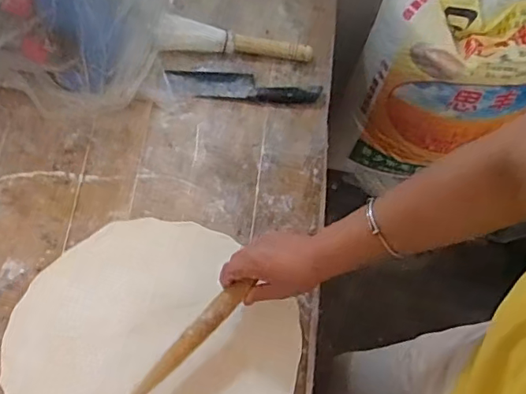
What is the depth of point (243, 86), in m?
0.825
